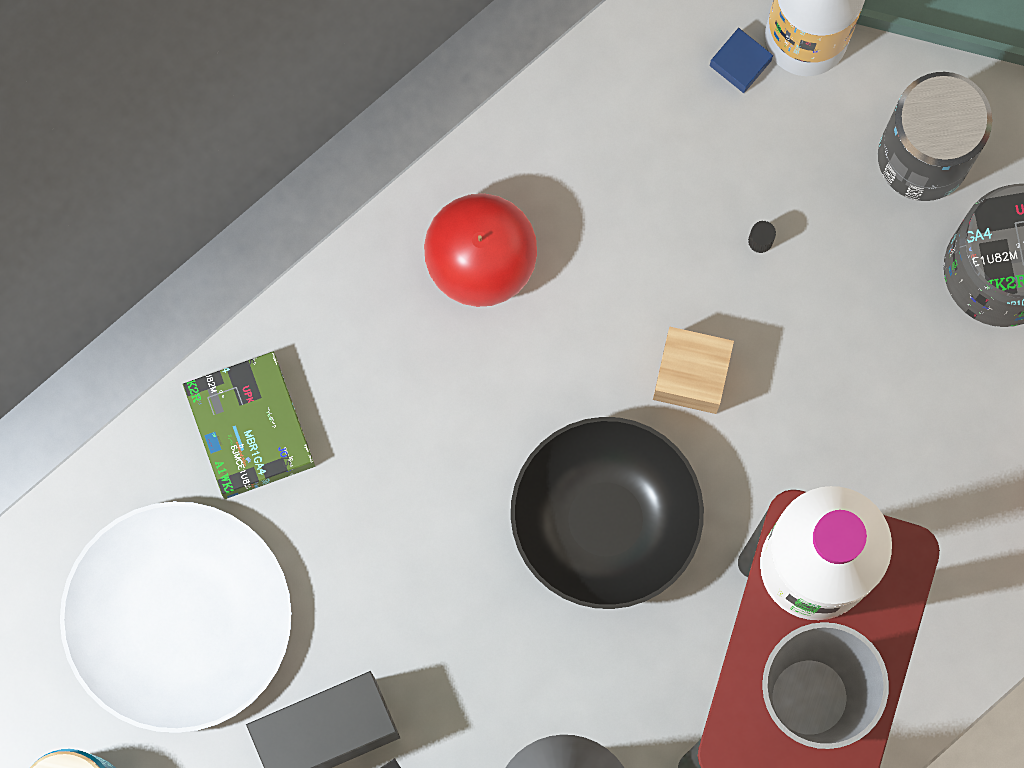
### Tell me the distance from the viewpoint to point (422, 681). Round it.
8 ft

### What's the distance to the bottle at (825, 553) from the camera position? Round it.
6 ft

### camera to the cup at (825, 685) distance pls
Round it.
7 ft

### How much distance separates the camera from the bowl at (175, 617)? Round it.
8 ft

